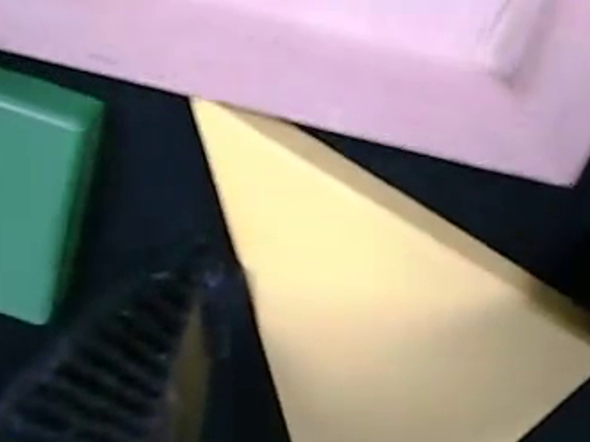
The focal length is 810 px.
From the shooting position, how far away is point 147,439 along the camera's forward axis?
0.093 m

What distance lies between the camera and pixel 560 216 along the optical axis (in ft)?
0.366

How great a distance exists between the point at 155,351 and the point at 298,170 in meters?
0.029

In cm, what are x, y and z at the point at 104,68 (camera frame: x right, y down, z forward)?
(-2.3, -1.9, 9.8)

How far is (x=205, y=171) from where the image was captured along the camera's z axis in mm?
114

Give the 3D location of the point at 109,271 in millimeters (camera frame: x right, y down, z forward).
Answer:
(-28, 8, 126)

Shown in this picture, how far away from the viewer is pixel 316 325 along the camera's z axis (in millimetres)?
118

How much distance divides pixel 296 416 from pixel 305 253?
3.1 centimetres

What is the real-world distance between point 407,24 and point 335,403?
0.060 metres

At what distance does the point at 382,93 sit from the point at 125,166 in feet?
0.131

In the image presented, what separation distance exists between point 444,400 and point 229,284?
1.43 inches

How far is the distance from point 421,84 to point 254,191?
0.027 meters

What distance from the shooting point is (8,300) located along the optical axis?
11.7 cm

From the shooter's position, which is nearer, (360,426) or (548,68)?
(548,68)

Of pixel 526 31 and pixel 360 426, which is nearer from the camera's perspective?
pixel 526 31

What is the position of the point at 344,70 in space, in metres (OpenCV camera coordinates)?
(0.006, -0.018, 0.096)

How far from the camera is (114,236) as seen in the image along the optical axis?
122 millimetres

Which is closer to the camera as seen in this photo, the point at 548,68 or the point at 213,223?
the point at 548,68

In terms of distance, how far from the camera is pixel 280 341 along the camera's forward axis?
12.1 cm

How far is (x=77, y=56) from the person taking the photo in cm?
9.7

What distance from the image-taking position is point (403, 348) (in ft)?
0.386
